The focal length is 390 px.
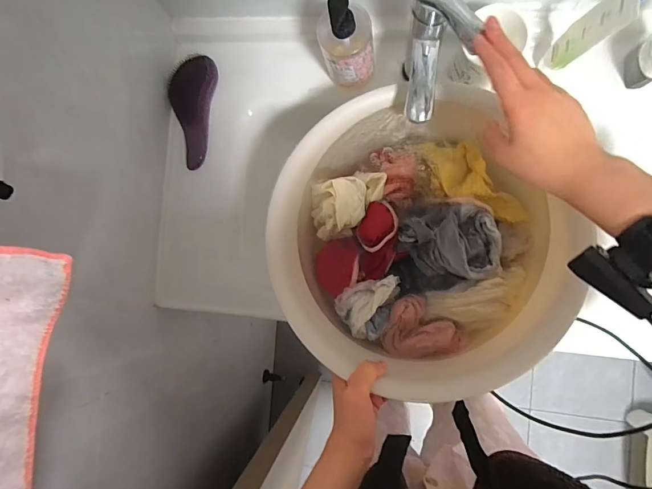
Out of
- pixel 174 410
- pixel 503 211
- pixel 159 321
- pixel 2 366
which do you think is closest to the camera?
pixel 2 366

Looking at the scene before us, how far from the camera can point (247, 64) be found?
631 millimetres

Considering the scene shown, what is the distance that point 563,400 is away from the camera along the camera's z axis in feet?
4.07

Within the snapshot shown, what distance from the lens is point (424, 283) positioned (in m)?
0.51

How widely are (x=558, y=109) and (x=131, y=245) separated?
1.828 ft

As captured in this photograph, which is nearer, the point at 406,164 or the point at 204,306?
the point at 406,164

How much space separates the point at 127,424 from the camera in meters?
0.62

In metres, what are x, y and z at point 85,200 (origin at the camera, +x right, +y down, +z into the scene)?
(-0.297, -0.055, 0.477)

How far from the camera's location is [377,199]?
515mm

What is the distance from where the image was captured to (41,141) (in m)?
0.41

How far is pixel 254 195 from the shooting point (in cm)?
67.5

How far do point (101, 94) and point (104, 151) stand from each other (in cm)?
7.0

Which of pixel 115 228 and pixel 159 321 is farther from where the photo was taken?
pixel 159 321

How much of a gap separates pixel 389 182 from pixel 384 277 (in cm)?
12.7

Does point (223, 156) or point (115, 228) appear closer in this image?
point (115, 228)

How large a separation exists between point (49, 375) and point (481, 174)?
0.56 meters

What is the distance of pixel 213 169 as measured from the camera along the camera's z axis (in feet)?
2.15

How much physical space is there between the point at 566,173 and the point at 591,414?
1230 mm

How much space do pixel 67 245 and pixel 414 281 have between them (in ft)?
1.40

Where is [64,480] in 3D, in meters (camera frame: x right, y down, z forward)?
(-0.323, 0.291, 0.477)

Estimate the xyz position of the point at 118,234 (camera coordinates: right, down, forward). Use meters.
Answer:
(-0.290, -0.014, 0.540)

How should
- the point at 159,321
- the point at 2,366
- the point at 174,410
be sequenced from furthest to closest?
the point at 174,410 → the point at 159,321 → the point at 2,366

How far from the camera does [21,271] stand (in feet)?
0.93
